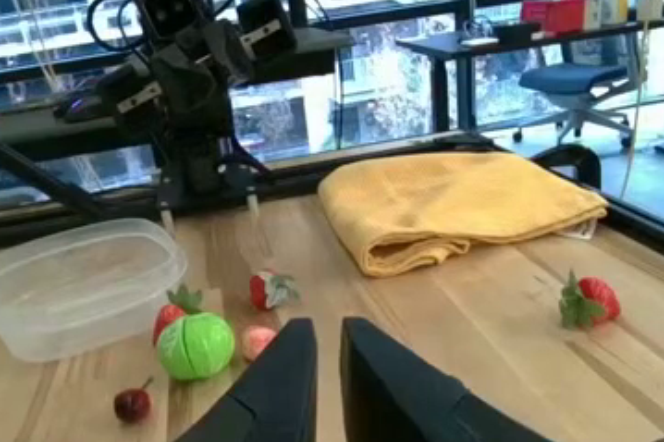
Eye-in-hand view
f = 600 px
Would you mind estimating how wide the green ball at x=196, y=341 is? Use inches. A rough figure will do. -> 2 in.
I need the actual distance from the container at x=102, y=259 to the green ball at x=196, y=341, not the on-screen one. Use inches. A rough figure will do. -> 11 in.
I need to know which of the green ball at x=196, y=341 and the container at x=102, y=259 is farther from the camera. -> The container.
